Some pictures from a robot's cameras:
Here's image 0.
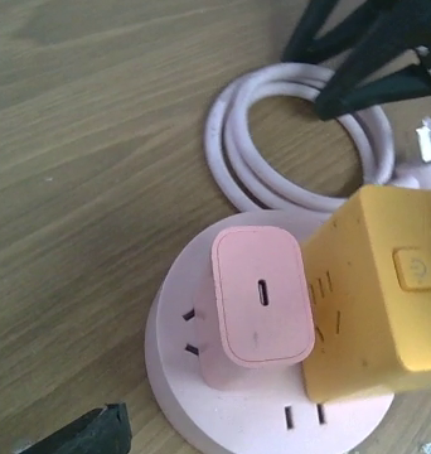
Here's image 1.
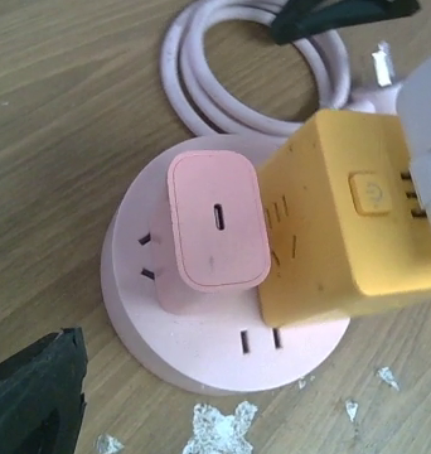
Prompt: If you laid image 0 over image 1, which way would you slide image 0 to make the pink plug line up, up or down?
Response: up

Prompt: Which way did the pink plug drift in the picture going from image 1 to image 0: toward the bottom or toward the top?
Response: toward the bottom

